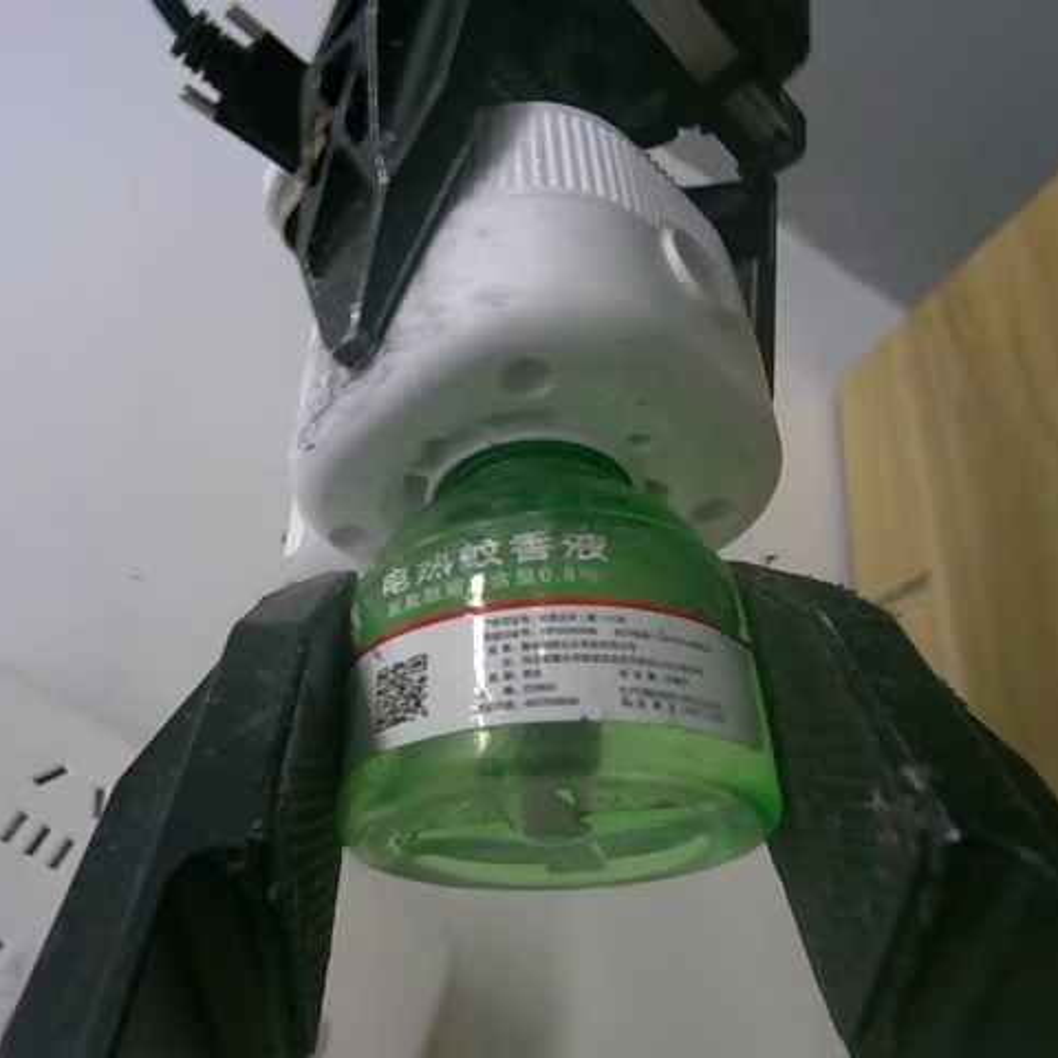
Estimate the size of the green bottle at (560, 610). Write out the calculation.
Actual size ~ 4.6 cm
Edges: (560, 444), (560, 887)
Size in the image = 887 - 444 = 443 px
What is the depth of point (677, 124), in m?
0.136
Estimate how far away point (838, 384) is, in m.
0.633
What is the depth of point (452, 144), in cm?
9.7
